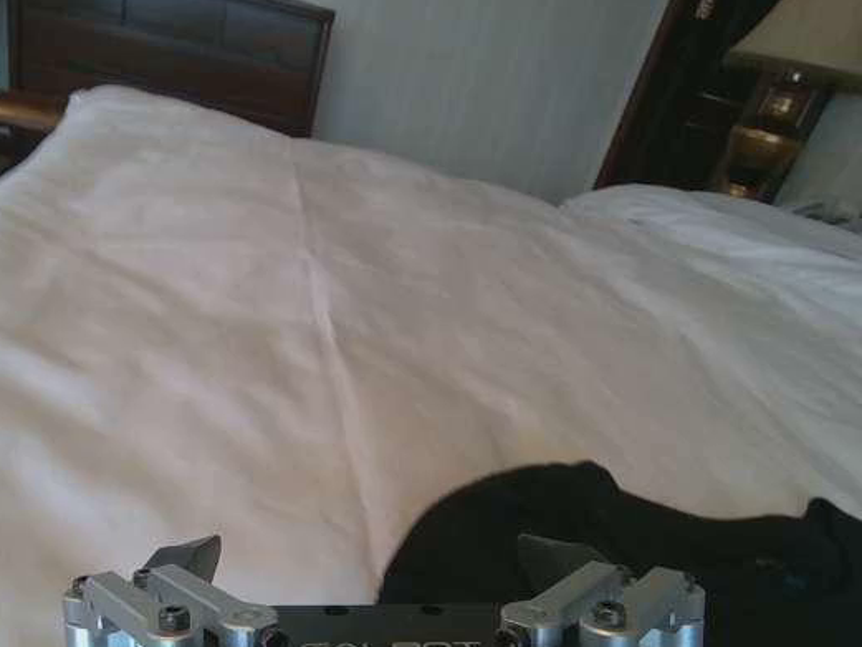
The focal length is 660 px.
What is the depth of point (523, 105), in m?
3.150
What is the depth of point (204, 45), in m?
2.415
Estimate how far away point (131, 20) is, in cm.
234.2
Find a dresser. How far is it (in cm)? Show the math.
Pixel: (242, 55)
Opposite edges: (9, 19), (321, 70)
Size in pixels = sqrt((321 - 9)**2 + (70 - 19)**2) = 316 px
Real size ~ 112.5 cm
Distance from the camera = focal length * real size / size in pixels = 660 * 112.5 / 316 = 235.0 cm
